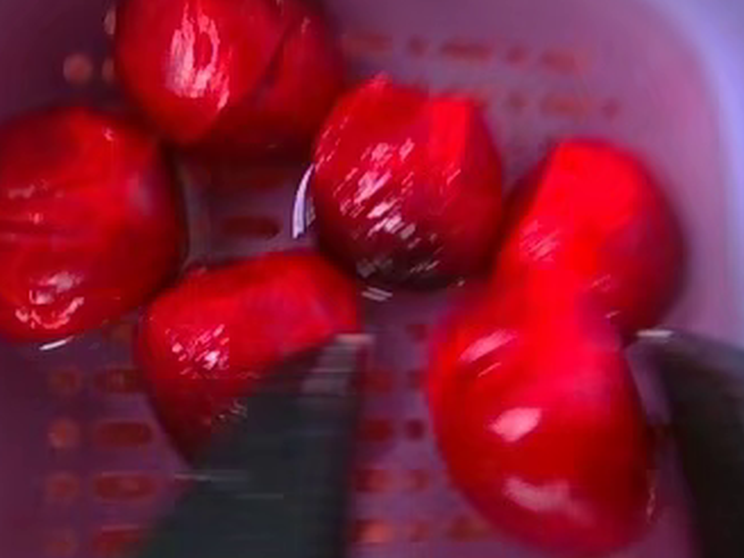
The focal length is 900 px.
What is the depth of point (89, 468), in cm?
12.4
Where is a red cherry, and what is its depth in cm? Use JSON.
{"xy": [407, 187], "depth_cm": 11.4}
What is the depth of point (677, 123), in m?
0.152
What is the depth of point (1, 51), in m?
0.126
